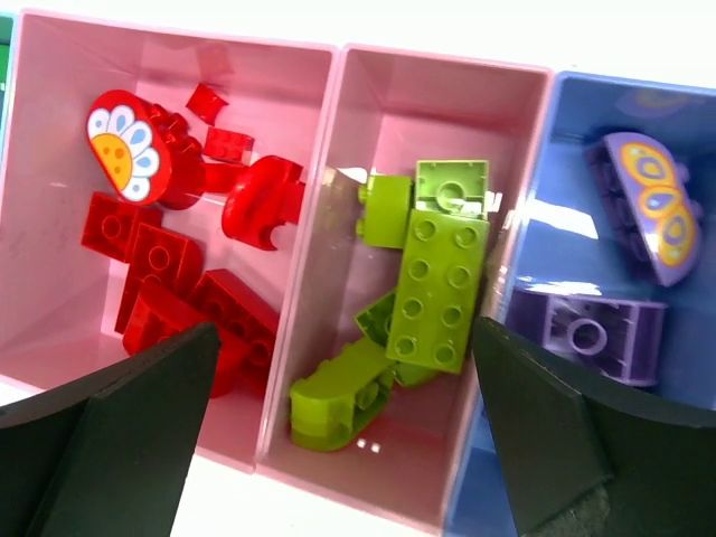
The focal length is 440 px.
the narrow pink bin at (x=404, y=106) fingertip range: 11.7 centimeters.
